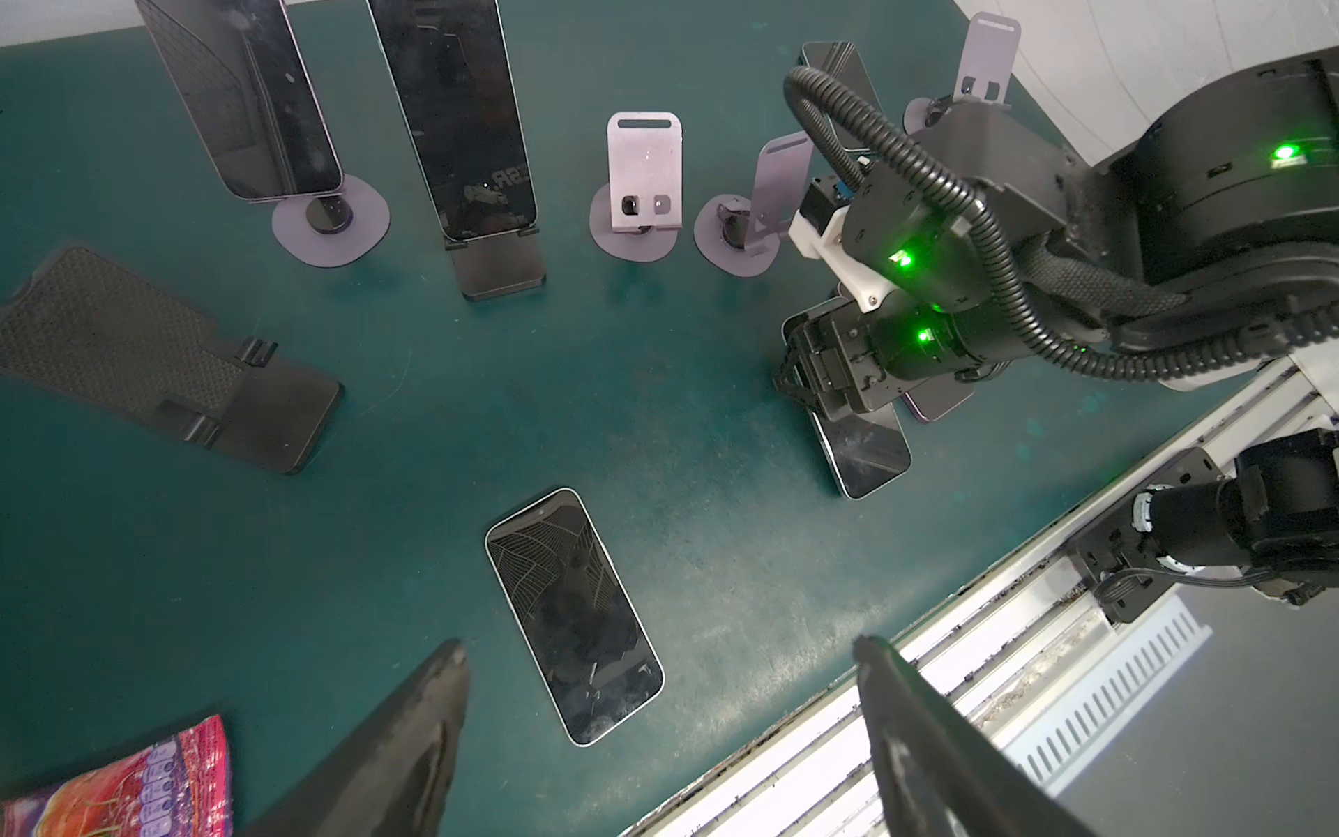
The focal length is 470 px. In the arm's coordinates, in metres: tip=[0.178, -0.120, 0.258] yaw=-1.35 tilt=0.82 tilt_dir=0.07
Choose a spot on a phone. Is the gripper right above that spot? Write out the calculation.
Phone: pixel (593, 652)
Spot straight below the gripper: (599, 610)
Offset right in the picture ≈ -0.004 m
Offset up in the picture ≈ -0.025 m
Picture right, in the arm's axes = (cos(yaw), sin(yaw)) = (cos(-1.35), sin(-1.35)) = (0.219, -0.976)
Picture up, in the arm's axes = (-sin(yaw), cos(yaw)) = (0.976, 0.219)
Move = offset right * picture right + offset up * picture up = -0.004 * (0.219, -0.976) + (-0.025) * (0.976, 0.219) = (-0.025, -0.002) m
Goal = tip + move = (0.178, -0.120) + (-0.025, -0.002) = (0.153, -0.122) m
Length of the move = sqrt((-0.025)^2 + (-0.002)^2) = 0.025 m
Lined up (within 0.02 m)? 0.025 >= 0.02, so no
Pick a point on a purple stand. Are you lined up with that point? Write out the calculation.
Purple stand: pixel (783, 161)
Spot straight below the gripper: (599, 610)
Offset right in the picture ≈ 0.128 m
Offset up in the picture ≈ 0.304 m
Picture right, in the arm's axes = (cos(yaw), sin(yaw)) = (cos(-1.35), sin(-1.35)) = (0.219, -0.976)
Picture up, in the arm's axes = (-sin(yaw), cos(yaw)) = (0.976, 0.219)
Move = offset right * picture right + offset up * picture up = 0.128 * (0.219, -0.976) + 0.304 * (0.976, 0.219) = (0.325, -0.058) m
Goal = tip + move = (0.178, -0.120) + (0.325, -0.058) = (0.503, -0.178) m
Length of the move = sqrt(0.325^2 + (-0.058)^2) = 0.330 m
Lined up (within 0.02 m)? 0.330 >= 0.02, so no
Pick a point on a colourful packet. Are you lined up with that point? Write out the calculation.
Colourful packet: pixel (164, 792)
Spot straight below the gripper: (599, 610)
Offset right in the picture ≈ -0.228 m
Offset up in the picture ≈ -0.080 m
Picture right, in the arm's axes = (cos(yaw), sin(yaw)) = (cos(-1.35), sin(-1.35)) = (0.219, -0.976)
Picture up, in the arm's axes = (-sin(yaw), cos(yaw)) = (0.976, 0.219)
Move = offset right * picture right + offset up * picture up = -0.228 * (0.219, -0.976) + (-0.080) * (0.976, 0.219) = (-0.128, 0.205) m
Goal = tip + move = (0.178, -0.120) + (-0.128, 0.205) = (0.050, 0.085) m
Length of the move = sqrt((-0.128)^2 + 0.205^2) = 0.242 m
Lined up (within 0.02 m)? 0.242 >= 0.02, so no
